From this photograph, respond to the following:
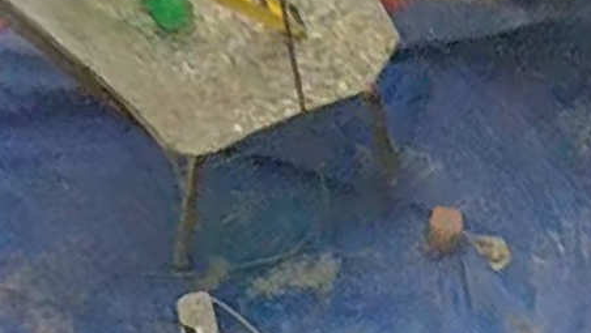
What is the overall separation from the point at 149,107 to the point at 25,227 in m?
0.50

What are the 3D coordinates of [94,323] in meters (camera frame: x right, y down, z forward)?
(-0.349, 0.281, 1.573)

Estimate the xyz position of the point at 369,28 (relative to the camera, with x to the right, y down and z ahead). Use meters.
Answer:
(0.120, -0.218, 1.362)

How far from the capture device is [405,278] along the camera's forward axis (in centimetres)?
157.8

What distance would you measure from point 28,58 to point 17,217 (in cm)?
32.4

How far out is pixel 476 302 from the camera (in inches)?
60.71

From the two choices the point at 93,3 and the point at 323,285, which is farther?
the point at 323,285

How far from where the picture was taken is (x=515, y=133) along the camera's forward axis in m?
1.74

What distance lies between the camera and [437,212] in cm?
159.9

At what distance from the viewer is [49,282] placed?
161.5cm

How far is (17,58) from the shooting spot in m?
1.80

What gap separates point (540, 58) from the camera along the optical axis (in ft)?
5.92

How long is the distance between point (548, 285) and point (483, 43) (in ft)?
1.89

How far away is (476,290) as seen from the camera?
61.10 inches

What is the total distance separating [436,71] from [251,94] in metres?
0.62

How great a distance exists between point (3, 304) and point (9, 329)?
5.0 centimetres

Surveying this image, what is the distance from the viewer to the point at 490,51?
182.3 centimetres

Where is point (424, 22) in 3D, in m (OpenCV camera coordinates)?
(0.278, -0.308, 1.828)

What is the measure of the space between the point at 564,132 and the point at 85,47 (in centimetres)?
99.1
